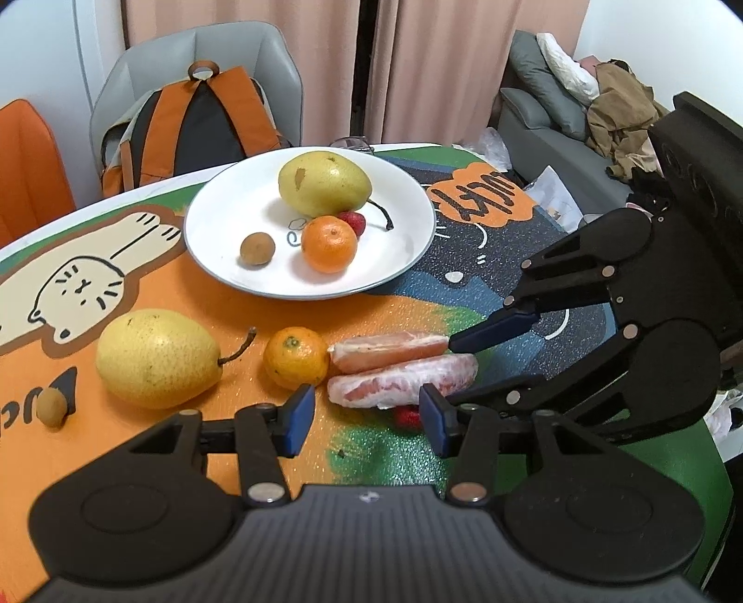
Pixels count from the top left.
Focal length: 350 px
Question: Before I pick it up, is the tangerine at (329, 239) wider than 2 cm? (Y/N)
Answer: Y

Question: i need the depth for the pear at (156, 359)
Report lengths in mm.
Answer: 159 mm

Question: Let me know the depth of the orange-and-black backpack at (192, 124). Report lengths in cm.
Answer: 50.2 cm

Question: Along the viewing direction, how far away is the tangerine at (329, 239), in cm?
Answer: 24.4 cm

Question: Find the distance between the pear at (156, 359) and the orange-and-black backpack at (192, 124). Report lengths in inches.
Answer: 21.3 in

